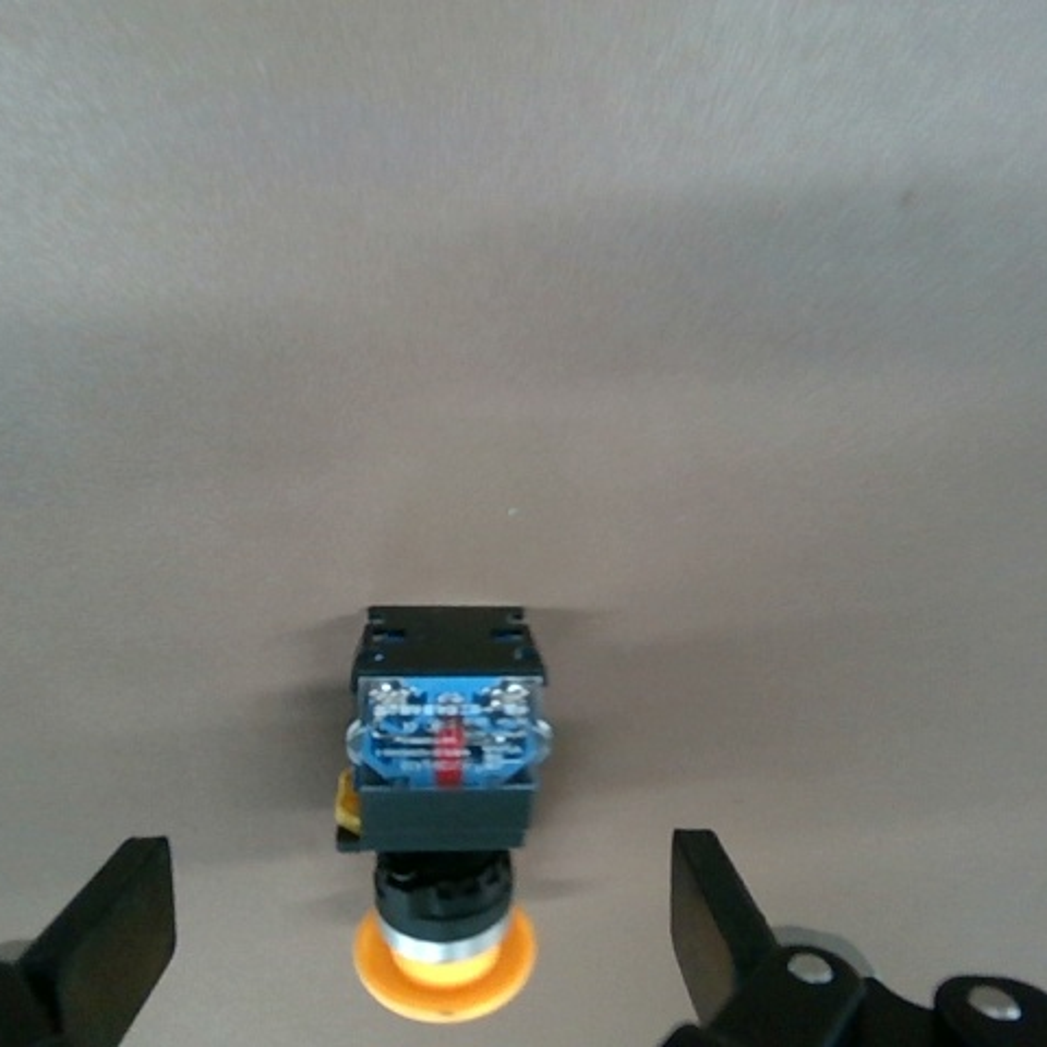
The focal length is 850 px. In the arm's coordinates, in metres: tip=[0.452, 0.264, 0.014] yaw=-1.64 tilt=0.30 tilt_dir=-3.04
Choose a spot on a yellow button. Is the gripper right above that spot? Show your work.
Yellow button: pixel (441, 753)
Spot straight below the gripper: (427, 852)
Gap right in the picture ≈ 0.004 m
Gap up in the picture ≈ 0.027 m
Picture right, in the arm's axes = (cos(yaw), sin(yaw)) = (cos(-1.64), sin(-1.64)) = (-0.069, -0.998)
Picture up, in the arm's axes = (-sin(yaw), cos(yaw)) = (0.998, -0.069)
Move = gap right * picture right + gap up * picture up = 0.004 * (-0.069, -0.998) + 0.027 * (0.998, -0.069) = (0.027, -0.006) m
Target = tip + move = (0.452, 0.264) + (0.027, -0.006) = (0.479, 0.258) m
Length of the move = sqrt(0.027^2 + (-0.006)^2) = 0.028 m
Lined up (within 0.02 m)? 0.028 >= 0.02, so no
